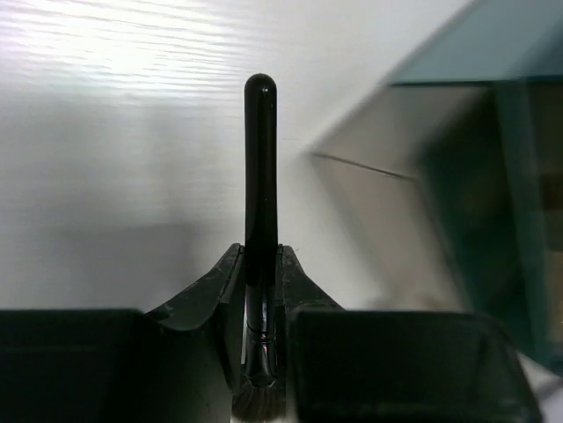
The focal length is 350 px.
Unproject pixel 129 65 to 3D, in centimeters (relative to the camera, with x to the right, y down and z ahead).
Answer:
(-6.8, -6.9, 16.0)

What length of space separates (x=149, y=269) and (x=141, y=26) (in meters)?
0.123

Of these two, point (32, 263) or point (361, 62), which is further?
point (361, 62)

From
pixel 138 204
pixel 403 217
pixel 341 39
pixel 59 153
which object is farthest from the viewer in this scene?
pixel 403 217

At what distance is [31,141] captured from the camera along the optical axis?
0.490 ft

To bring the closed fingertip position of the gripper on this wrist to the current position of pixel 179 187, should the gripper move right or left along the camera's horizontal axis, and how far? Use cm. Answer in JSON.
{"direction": "left", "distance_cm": 4.7}

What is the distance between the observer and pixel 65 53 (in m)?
0.146

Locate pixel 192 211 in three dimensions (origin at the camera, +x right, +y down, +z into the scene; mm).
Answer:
(-47, -2, 197)

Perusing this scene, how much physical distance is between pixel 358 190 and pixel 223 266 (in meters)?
0.167

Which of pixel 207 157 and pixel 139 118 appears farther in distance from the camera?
pixel 207 157

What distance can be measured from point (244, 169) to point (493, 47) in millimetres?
158

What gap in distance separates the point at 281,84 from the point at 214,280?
14.0 cm

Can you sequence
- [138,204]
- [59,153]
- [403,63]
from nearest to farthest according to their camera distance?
[59,153] → [138,204] → [403,63]

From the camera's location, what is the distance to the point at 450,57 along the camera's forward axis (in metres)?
0.211

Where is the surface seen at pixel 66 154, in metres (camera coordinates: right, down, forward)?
(-0.096, -0.028, 0.158)

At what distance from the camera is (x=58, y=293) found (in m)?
0.172

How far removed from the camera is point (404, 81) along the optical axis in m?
0.224

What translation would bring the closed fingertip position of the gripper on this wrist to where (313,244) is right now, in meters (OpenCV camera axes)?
(0.033, 0.005, 0.101)

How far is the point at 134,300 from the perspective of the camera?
19.4cm

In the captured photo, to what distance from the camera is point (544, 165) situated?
0.184m

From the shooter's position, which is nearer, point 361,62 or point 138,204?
point 138,204

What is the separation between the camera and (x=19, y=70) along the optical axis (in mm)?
141

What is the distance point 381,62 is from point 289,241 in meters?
0.136

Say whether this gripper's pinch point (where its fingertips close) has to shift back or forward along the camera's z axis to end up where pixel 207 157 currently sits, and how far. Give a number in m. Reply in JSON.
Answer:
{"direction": "forward", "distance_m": 0.042}

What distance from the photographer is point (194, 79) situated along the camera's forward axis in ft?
0.578

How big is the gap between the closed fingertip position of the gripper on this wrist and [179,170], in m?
0.071

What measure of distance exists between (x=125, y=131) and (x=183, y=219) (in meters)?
0.056
